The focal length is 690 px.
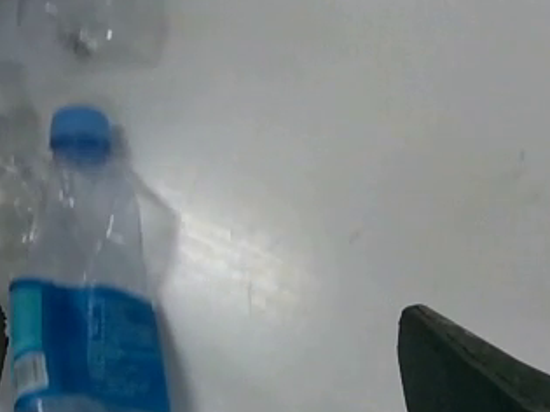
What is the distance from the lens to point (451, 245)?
33.7 cm

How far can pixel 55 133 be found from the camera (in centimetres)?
36.2

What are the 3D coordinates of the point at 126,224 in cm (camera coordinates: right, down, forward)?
(-7.6, 0.9, 34.6)

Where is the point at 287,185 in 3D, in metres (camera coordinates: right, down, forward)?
(0.006, -0.010, 0.361)

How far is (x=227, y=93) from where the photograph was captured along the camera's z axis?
0.380 meters

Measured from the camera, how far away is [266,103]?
374 mm

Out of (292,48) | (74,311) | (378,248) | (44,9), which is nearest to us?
(74,311)

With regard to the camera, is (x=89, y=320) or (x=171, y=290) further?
(x=171, y=290)

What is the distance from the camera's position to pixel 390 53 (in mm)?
365

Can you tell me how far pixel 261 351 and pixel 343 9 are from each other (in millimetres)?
187

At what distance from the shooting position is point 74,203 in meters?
0.344

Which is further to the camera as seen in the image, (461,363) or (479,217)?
(479,217)

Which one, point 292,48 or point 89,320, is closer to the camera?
point 89,320

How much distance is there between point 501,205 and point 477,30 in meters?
0.091

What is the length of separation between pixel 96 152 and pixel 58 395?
0.460 ft

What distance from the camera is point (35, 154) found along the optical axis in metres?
0.396

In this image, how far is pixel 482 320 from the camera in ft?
1.073

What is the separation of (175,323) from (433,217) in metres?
0.143

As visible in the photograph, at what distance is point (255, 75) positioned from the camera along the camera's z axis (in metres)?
0.378

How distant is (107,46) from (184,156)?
86mm

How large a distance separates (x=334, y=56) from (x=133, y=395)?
202mm

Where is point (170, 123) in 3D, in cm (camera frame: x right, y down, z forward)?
(-5.9, -4.6, 38.3)

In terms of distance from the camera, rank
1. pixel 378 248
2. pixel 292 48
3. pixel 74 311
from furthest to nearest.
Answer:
pixel 292 48 → pixel 378 248 → pixel 74 311
